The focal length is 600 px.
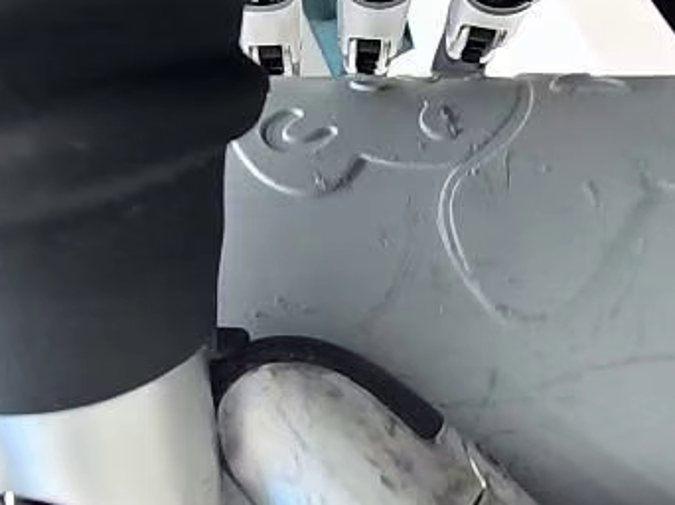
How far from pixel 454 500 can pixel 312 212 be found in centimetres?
4.8

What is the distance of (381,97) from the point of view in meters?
0.107

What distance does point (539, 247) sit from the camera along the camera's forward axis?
0.316 feet

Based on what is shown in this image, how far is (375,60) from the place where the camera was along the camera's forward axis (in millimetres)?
149

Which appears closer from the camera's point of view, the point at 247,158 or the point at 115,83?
the point at 115,83

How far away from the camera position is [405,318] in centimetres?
9.4

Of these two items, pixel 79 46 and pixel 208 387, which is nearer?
pixel 79 46

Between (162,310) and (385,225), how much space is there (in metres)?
0.045

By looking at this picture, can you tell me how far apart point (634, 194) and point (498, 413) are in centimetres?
4.2

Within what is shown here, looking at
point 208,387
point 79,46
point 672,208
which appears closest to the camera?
point 79,46

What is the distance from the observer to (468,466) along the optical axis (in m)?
0.083

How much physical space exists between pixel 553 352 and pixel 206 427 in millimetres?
54

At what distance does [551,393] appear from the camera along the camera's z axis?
0.309 feet

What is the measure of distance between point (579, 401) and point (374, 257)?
0.039 metres

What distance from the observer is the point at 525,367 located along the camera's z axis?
94 mm

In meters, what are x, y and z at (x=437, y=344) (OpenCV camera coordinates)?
(0.015, 0.014, 0.093)

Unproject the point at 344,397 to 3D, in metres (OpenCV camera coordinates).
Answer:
(0.001, 0.020, 0.081)

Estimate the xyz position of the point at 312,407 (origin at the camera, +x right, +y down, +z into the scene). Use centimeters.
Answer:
(-0.3, 2.1, 8.0)

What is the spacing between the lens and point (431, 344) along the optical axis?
0.093m

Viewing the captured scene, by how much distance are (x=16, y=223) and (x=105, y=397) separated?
2.2 centimetres

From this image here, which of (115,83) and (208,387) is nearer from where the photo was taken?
(115,83)

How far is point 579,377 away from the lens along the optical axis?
95mm

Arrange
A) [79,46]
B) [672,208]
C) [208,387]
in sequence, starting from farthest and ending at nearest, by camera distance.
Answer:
[672,208], [208,387], [79,46]
